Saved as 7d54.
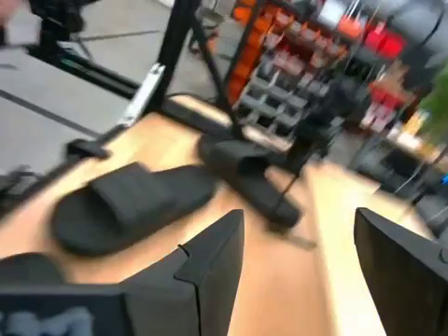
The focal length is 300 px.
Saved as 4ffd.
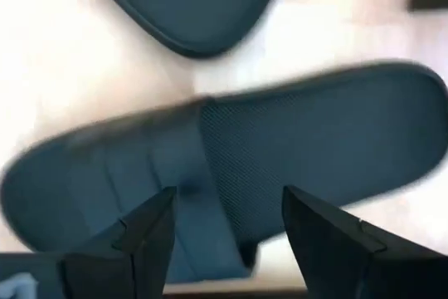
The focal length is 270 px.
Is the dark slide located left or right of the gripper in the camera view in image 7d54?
left
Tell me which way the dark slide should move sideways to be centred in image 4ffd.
left
